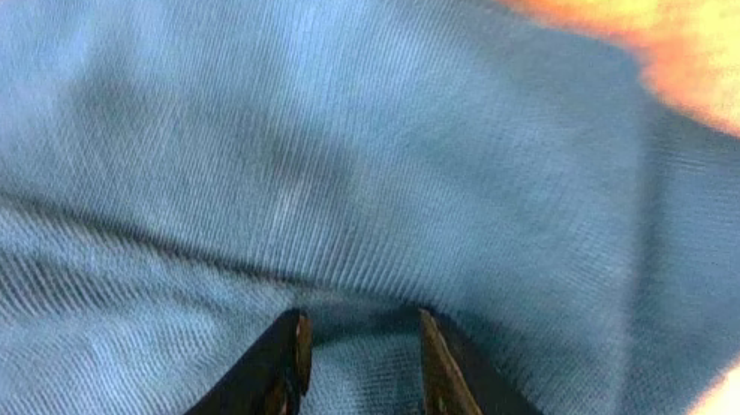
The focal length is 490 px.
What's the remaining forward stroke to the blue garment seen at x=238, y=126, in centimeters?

About 4.1 centimeters.

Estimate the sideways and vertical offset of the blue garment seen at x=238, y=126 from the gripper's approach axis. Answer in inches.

1.2 inches to the left; 1.1 inches up.

